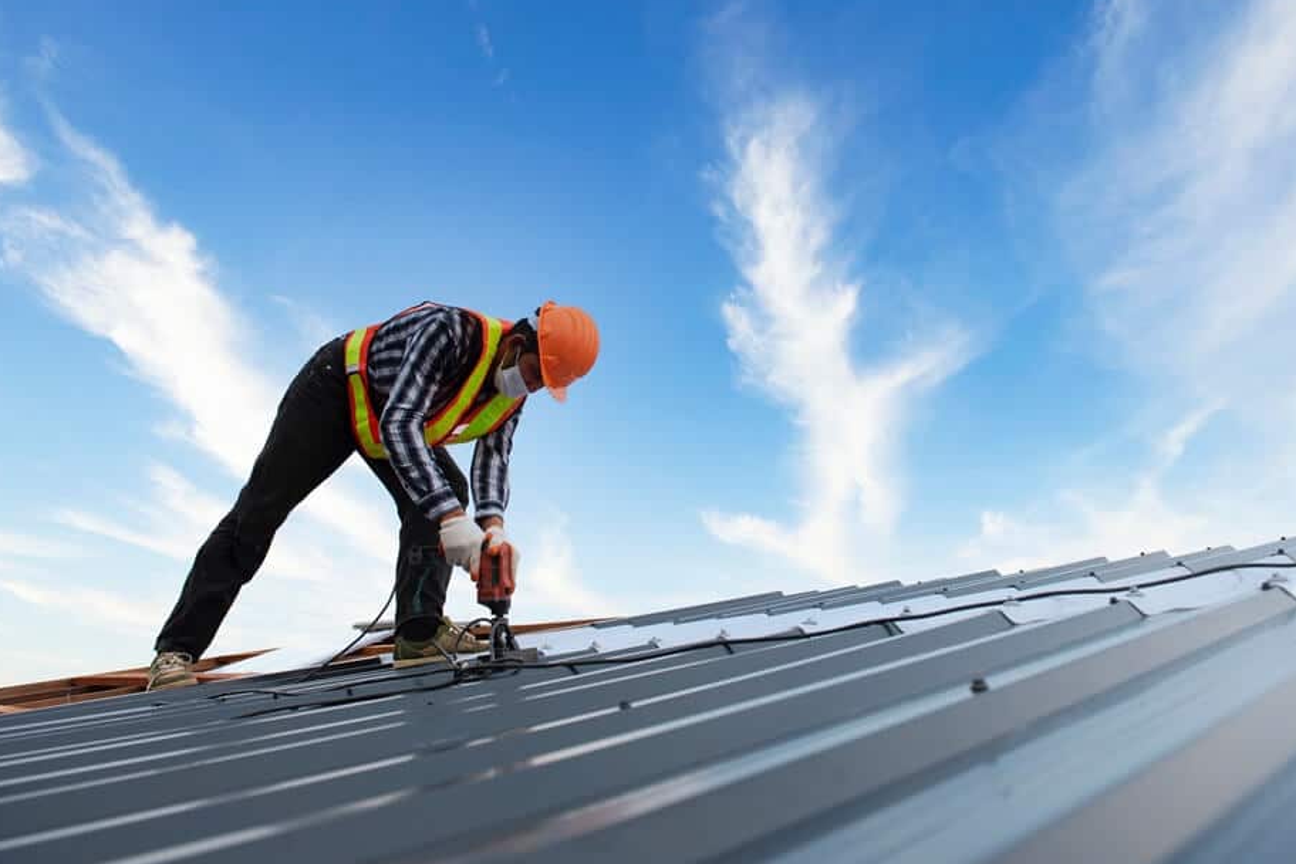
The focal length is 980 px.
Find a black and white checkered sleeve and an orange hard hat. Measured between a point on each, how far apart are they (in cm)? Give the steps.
Black and white checkered sleeve: at (414, 414), depth: about 240.8 cm
Orange hard hat: at (566, 346), depth: about 261.5 cm
Gap in the image plane: about 39.6 cm
Depth gap = 261.5 - 240.8 = 20.7 cm
Distance = sqrt(gap in the image plane^2 + depth gap^2) = sqrt(39.6^2 + 20.7^2) = 44.7 cm
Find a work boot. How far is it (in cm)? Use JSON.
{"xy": [436, 643], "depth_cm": 268.4}
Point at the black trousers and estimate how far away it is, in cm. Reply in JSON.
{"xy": [284, 488], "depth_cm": 273.2}
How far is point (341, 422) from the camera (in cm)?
273.6
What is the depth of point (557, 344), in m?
2.609
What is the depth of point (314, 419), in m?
2.693
